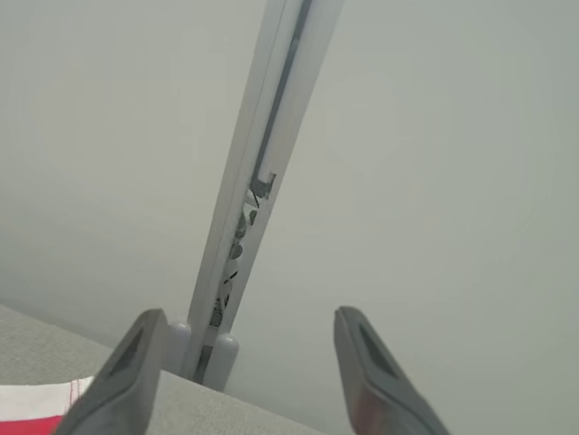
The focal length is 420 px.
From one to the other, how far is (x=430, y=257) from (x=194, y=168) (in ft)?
1.023

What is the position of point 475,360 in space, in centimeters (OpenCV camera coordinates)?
(24.4, 18.8, 55.5)

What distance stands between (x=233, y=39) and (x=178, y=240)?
0.829ft

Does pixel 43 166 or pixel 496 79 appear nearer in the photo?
pixel 496 79

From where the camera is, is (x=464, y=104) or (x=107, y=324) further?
(x=107, y=324)

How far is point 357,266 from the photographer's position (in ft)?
1.788

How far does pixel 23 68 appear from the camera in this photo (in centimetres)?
52.8

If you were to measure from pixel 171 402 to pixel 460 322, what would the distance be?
38.6 cm

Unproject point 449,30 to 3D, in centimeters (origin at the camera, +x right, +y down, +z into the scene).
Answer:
(15.7, -18.4, 46.7)

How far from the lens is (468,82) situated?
477 millimetres

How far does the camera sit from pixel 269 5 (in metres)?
0.481

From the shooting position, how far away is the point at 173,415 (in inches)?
12.16

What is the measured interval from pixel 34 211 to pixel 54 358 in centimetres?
33.3

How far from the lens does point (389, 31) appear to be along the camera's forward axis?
47.6 cm

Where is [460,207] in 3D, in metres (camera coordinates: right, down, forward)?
(0.194, -0.009, 0.511)

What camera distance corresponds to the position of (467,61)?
473 millimetres

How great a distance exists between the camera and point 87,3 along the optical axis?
1.640ft

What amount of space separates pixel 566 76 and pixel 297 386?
19.28 inches

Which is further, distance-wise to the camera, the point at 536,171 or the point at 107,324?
the point at 107,324

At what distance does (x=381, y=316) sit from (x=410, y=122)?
0.240 meters

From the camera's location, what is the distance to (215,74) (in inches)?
19.91
